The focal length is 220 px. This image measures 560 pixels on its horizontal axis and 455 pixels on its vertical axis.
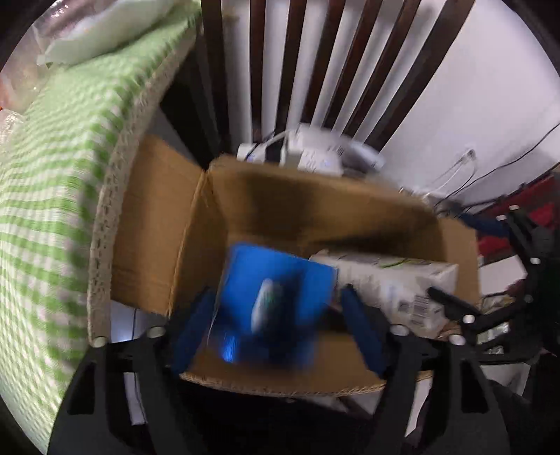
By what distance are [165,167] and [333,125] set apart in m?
0.342

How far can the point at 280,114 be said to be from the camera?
0.362 meters

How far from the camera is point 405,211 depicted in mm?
241

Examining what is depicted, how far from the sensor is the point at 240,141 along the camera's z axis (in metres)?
0.423

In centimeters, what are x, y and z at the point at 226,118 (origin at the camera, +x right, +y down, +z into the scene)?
(-9.5, -20.8, 35.1)

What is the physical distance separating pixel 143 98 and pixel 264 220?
0.761 ft

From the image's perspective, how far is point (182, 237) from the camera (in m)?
0.185

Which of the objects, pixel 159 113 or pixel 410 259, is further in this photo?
pixel 159 113

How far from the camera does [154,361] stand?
0.054m

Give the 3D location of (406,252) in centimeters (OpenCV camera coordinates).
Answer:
(20.1, 3.2, 29.6)

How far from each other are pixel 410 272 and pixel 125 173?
254 millimetres

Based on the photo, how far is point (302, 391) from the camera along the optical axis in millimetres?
88

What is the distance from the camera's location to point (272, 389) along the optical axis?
0.087 metres

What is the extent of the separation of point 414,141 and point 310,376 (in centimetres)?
76.7

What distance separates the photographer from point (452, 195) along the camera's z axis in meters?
0.852

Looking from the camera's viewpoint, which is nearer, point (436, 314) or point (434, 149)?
point (436, 314)

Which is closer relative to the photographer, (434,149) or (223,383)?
(223,383)

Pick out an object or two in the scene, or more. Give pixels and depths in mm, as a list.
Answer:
- open cardboard box [315,207]: 267 mm
- blurred blue packet [273,298]: 106 mm
